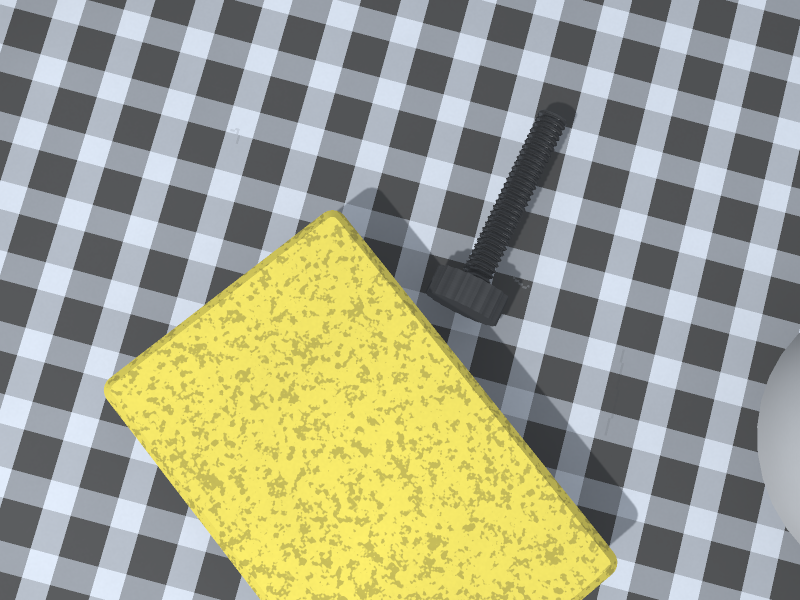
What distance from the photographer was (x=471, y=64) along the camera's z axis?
291 millimetres

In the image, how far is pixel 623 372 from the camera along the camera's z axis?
0.926ft

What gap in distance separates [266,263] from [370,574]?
0.074 meters

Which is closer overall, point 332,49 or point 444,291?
point 444,291

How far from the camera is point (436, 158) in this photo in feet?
0.944

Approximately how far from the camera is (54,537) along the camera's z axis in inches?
10.78

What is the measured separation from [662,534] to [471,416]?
0.063m

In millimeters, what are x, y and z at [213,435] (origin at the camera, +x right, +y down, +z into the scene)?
(-42, 31, 252)

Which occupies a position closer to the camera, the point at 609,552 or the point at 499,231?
the point at 609,552

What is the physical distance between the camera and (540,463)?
0.254 metres

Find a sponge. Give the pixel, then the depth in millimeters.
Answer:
(349, 442), 252 millimeters

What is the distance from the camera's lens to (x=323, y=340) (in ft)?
0.836

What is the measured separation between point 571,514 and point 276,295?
3.29 inches

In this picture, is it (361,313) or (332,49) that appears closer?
(361,313)

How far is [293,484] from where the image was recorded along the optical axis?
25.1 cm

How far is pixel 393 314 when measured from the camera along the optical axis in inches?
10.07

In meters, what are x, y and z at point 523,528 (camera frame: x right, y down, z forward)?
(0.028, 0.051, 0.251)

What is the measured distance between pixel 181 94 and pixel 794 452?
17.5 centimetres
